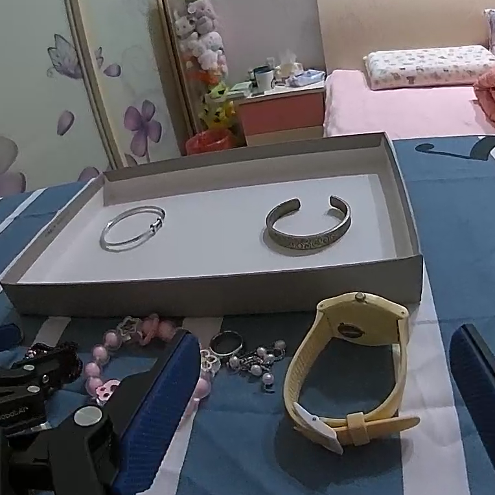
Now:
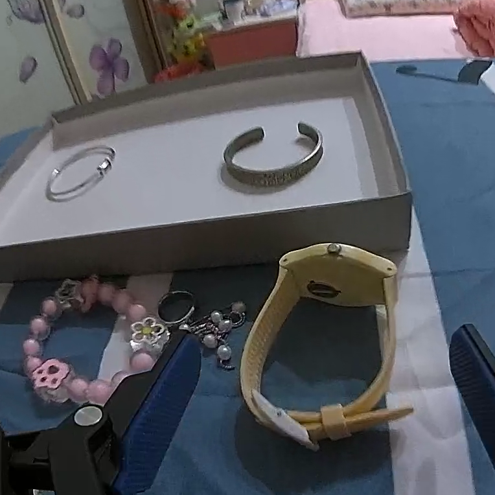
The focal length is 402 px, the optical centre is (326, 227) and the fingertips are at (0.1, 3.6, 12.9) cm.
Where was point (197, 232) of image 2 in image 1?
[243, 283]
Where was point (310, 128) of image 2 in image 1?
[340, 201]
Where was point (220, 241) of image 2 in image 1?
[264, 291]
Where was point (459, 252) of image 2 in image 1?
[462, 304]
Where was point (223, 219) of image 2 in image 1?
[266, 274]
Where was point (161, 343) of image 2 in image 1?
[213, 370]
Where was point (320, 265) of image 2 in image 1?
[348, 310]
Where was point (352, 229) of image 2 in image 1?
[374, 284]
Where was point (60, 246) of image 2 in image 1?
[117, 288]
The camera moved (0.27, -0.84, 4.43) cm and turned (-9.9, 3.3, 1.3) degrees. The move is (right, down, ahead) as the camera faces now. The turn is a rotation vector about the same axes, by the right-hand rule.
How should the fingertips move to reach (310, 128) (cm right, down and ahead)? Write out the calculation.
In image 1: (340, 201)
Lens distortion: small
Corrected for the turn = (340, 201) rotated by (9.9, -3.3, -1.3) degrees = (315, 130)
Disparity in x = 315 − 310 = 5 px, too small to triangulate
Depth by eye ≈ 27.2 cm
Right of the camera ≈ -1.2 cm
Down from the camera ≈ -6.9 cm
From the fingertips = (right, down, depth) − fingertips = (-1.2, -6.9, 27.2) − (0.1, 3.6, 12.9) = (-1.3, -10.5, 14.3) cm
Between the fingers? no
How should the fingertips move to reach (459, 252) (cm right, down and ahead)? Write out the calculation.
In image 1: (462, 304)
Lens distortion: too large to triangulate
Depth by eye ≈ 18.9 cm
Right of the camera ≈ 6.5 cm
Down from the camera ≈ 1.2 cm
From the fingertips = (right, down, depth) − fingertips = (6.5, 1.2, 18.9) − (0.1, 3.6, 12.9) = (6.4, -2.4, 6.0) cm
Between the fingers? no
